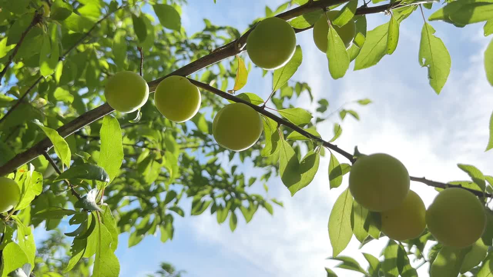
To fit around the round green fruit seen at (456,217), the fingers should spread 3.1 centimetres.
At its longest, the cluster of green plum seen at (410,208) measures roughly 7.6 centimetres.
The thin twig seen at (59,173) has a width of 0.3 centimetres.
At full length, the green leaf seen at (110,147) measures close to 4.1 centimetres.
